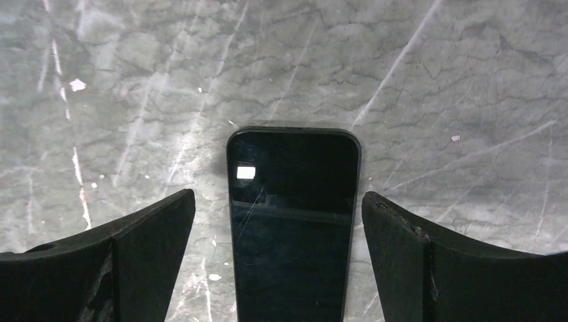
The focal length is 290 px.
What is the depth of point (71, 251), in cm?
7.0
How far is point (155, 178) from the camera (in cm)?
17.2
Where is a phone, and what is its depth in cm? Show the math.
Location: (293, 166)
Endpoints: (231, 224), (352, 224)
Span in pixels = 352 − 231 = 121 px
Real span ≈ 7.2 cm
Depth = focal length × real span / span in pixels = 290 × 7.2 / 121 = 17.3 cm
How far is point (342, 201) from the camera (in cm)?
16.4
